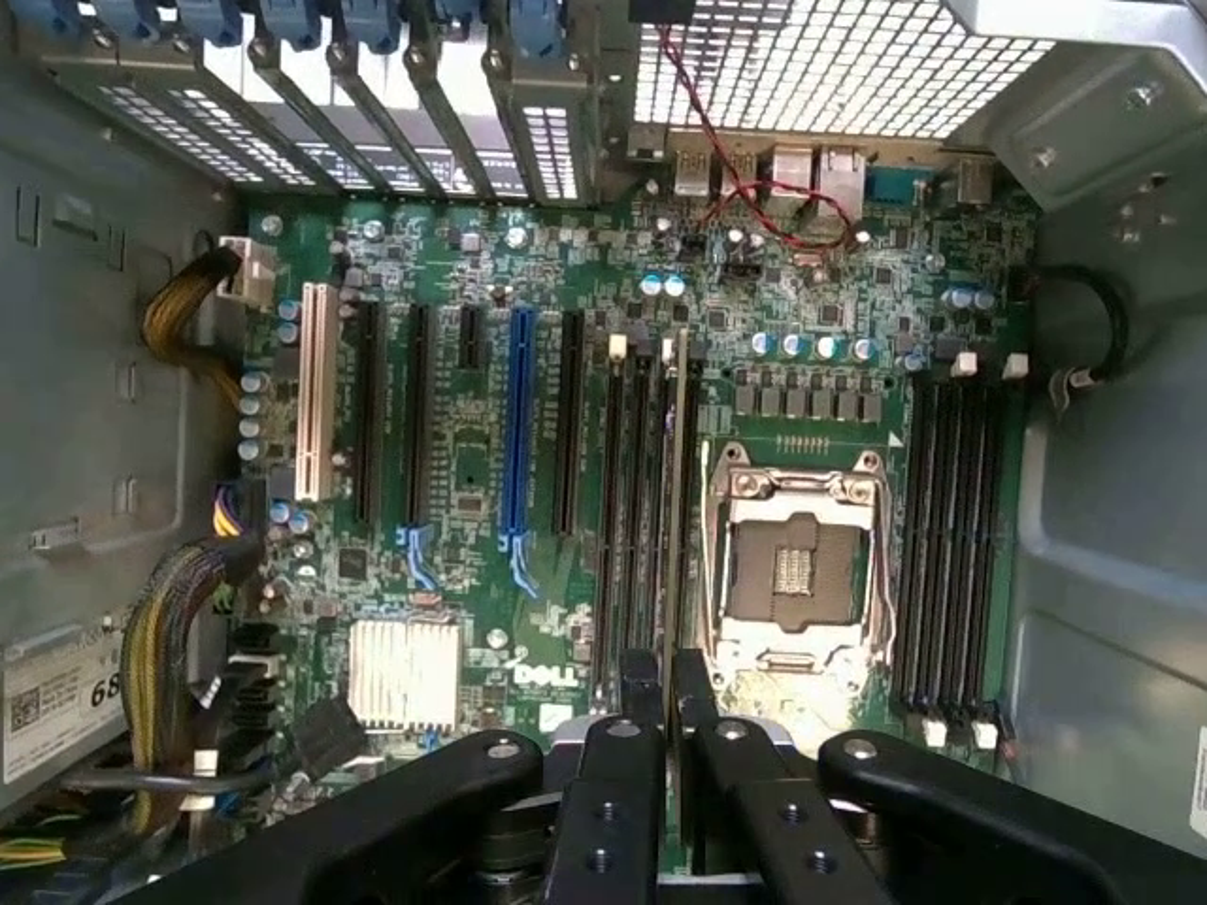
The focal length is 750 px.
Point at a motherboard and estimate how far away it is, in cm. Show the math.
Pixel: (551, 442)
Opposite edges: (241, 462), (1016, 470)
Apparent span = √((1016 − 241)² + (470 − 462)²) = 775 px
Actual span ≈ 31.7 cm
Distance = focal length × actual span ÷ apparent span = 750 × 31.7 ÷ 775 = 30.7 cm
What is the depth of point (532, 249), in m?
0.301
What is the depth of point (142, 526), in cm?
25.5
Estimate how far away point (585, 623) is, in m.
0.307
